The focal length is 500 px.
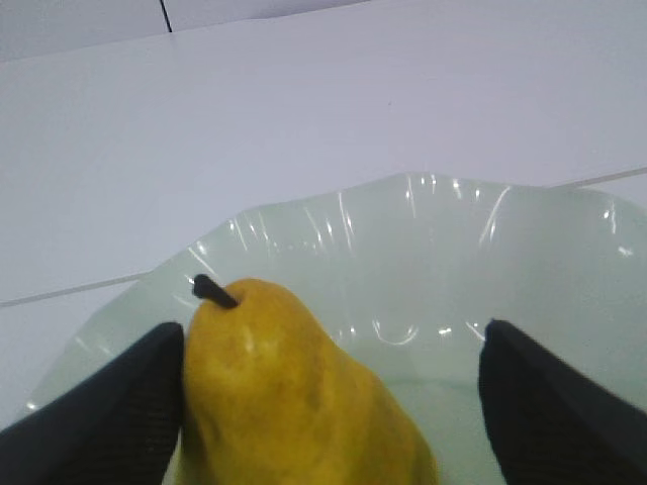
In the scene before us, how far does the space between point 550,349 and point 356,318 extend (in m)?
0.073

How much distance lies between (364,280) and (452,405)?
59 millimetres

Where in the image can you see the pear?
[293, 395]

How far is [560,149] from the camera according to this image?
0.326 meters

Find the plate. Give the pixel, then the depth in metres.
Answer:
(455, 233), 0.210 metres

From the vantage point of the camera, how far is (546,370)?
9.3 cm

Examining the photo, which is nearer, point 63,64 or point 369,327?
point 369,327

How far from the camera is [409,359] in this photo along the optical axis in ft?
0.641

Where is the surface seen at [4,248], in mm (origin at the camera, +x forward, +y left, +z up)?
(317, 202, -14)

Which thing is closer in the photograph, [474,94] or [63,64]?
[474,94]

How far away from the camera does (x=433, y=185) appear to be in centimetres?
22.2

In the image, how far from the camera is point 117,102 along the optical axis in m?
0.522

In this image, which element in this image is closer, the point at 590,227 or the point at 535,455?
the point at 535,455

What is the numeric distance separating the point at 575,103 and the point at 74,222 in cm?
36.9

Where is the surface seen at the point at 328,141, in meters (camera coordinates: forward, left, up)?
(0.381, -0.003, 0.064)

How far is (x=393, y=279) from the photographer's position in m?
0.208

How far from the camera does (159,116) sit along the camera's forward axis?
1.553 feet

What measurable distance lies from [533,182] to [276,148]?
0.612ft

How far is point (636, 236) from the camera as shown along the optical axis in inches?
6.79
